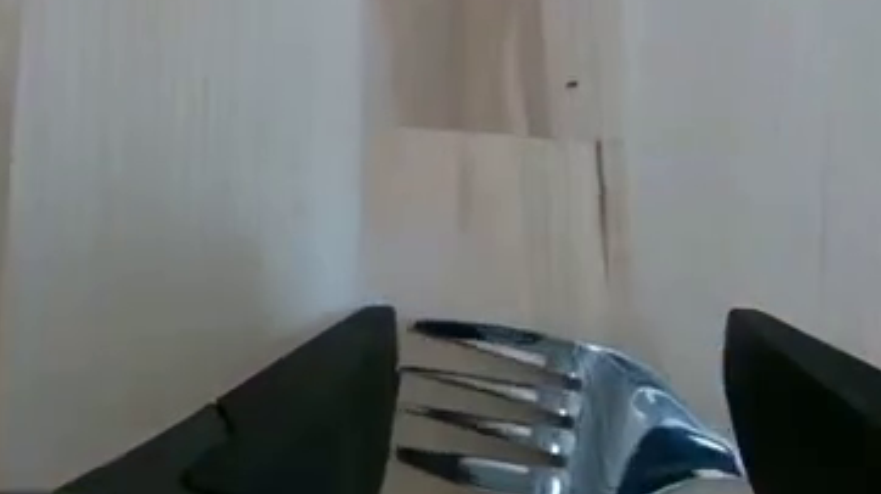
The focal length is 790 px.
The side-to-side move that centers the gripper on the pale silver fork at (556, 429) is 0.1 cm left.
The camera's distance to the pale silver fork at (556, 429) comes out to 11.1 cm.
In the camera picture, the vertical way to aim at the pale silver fork at (556, 429) is down.
